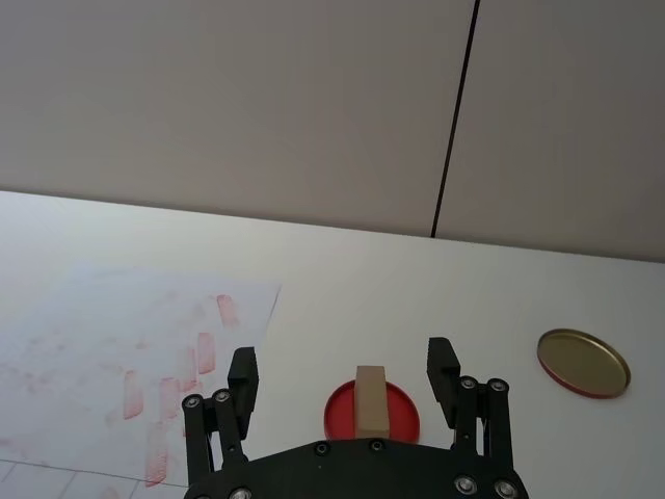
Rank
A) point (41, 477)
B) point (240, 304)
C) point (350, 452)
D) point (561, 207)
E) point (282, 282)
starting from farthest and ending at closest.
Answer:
1. point (561, 207)
2. point (282, 282)
3. point (240, 304)
4. point (41, 477)
5. point (350, 452)

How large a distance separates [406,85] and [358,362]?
0.251 m

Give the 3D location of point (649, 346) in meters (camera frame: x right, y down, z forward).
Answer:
(0.268, 0.081, 0.339)

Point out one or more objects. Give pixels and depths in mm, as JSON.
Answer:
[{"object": "stamp", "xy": [371, 399], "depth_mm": 246}]

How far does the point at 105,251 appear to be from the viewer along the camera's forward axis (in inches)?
16.60

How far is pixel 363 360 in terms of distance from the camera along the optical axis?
1.057 feet

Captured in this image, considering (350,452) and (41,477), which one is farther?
(41,477)

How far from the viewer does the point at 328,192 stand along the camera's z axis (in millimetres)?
454

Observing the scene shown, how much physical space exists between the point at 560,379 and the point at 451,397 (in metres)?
0.205

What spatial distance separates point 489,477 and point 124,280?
367mm

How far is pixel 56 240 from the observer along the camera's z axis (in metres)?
0.432

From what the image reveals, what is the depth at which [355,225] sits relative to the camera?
0.473m

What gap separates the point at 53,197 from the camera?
0.510 m

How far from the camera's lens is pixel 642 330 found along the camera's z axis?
353mm

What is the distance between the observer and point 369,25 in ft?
1.157

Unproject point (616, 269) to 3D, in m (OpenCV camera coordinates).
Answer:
(0.293, 0.020, 0.415)

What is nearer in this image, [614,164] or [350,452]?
[350,452]

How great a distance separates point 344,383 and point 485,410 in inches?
6.66
